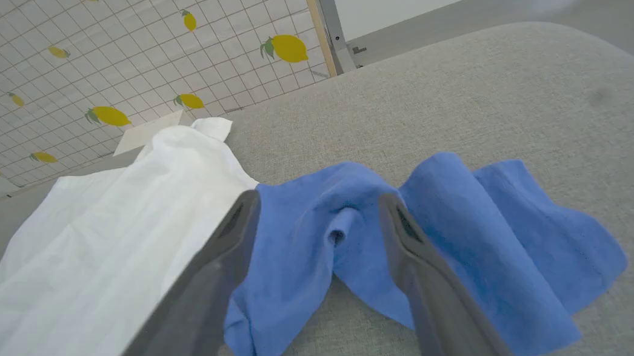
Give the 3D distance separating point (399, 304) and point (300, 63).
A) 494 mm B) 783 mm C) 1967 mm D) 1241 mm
B
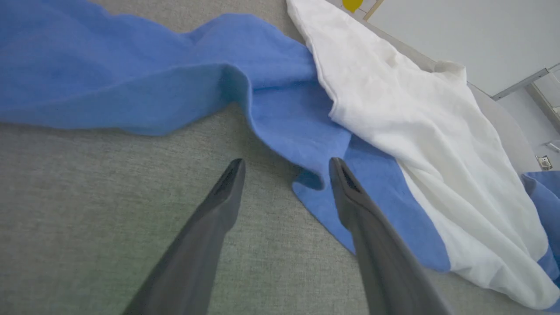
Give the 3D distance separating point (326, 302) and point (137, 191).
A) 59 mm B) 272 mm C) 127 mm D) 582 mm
C
